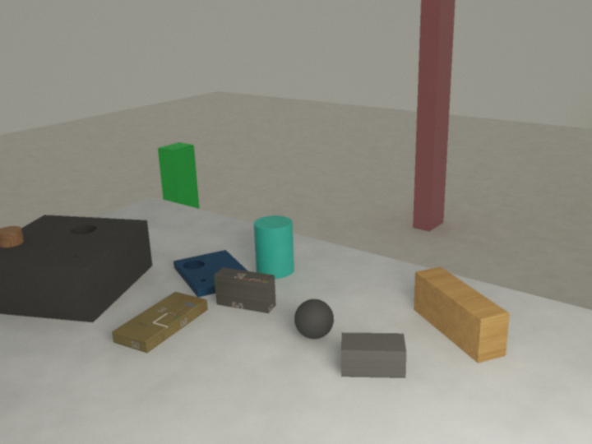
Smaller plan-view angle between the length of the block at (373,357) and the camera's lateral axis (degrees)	5°
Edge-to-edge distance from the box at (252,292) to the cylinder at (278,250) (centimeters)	6.6 cm
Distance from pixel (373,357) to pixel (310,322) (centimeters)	8.5 cm
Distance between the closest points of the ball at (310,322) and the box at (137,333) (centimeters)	12.0 cm
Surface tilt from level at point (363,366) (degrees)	90°
